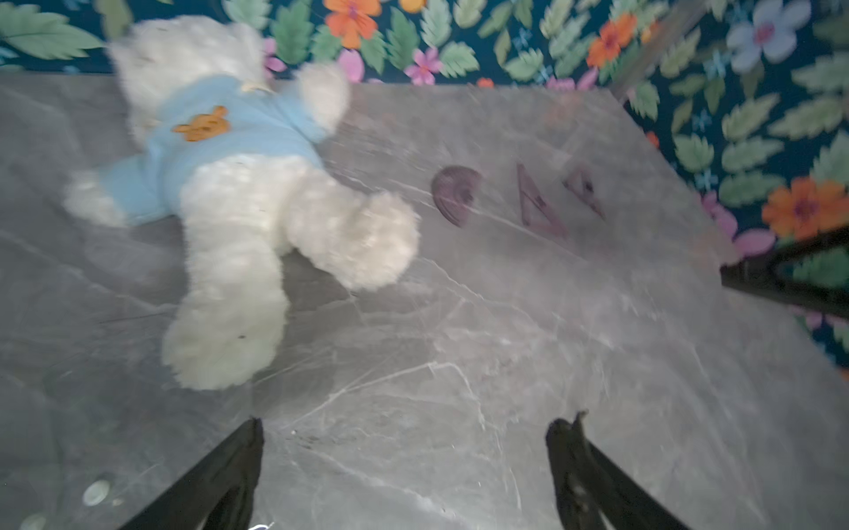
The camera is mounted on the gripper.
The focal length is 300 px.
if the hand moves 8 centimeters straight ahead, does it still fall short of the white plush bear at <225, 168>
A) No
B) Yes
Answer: B
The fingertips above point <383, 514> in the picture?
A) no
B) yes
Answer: B
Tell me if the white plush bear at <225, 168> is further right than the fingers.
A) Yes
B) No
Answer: B
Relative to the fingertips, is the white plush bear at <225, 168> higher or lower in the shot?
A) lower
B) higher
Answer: B
